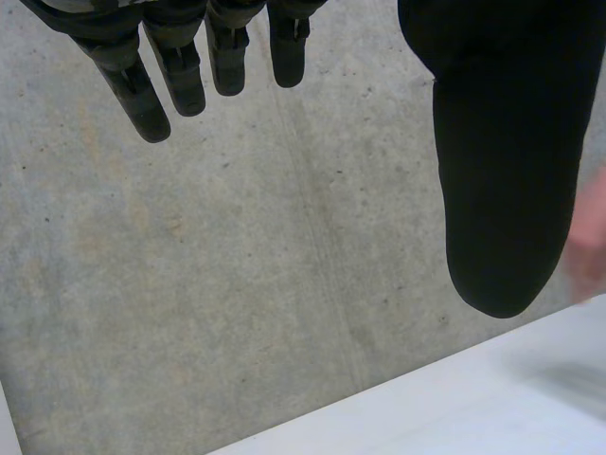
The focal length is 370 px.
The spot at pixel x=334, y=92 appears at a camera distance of 74 cm.
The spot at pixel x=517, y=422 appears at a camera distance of 55 cm.
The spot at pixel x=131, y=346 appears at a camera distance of 64 cm.
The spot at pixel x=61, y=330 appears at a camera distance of 61 cm.
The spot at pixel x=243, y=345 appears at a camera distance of 68 cm.
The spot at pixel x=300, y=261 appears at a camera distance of 71 cm.
